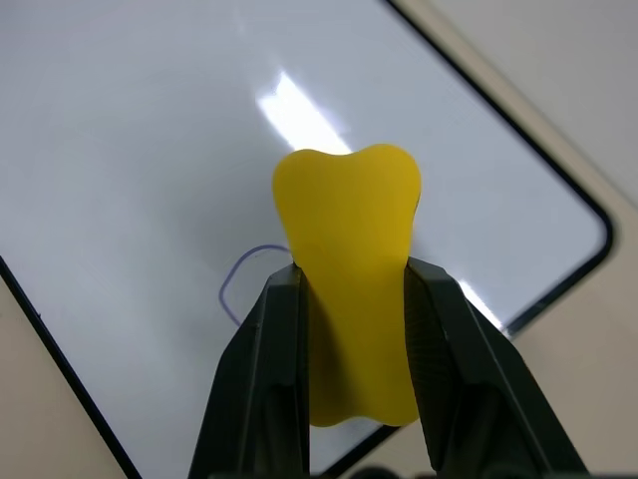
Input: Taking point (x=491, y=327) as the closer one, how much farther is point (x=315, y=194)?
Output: 0.9 inches
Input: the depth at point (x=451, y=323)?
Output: 2.7 inches
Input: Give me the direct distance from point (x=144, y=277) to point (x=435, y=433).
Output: 4.9 inches
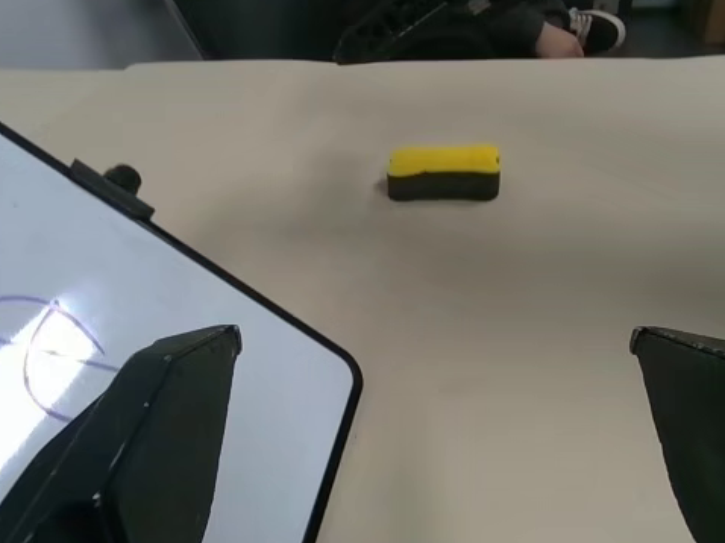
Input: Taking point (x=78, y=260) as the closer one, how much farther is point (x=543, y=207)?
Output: 6.2 inches
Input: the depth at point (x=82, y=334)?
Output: 7.4 inches
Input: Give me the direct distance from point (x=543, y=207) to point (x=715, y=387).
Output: 11.7 inches
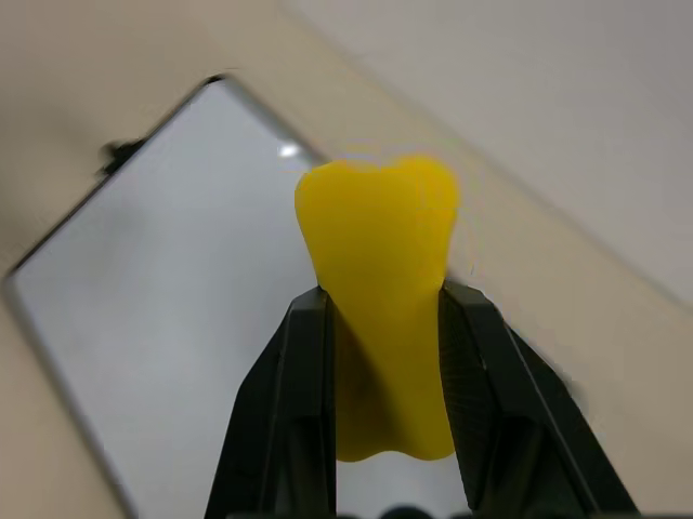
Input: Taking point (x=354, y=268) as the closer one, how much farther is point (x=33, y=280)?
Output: 6.7 inches
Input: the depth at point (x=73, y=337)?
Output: 9.6 inches
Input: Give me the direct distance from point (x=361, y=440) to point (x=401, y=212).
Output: 2.0 inches
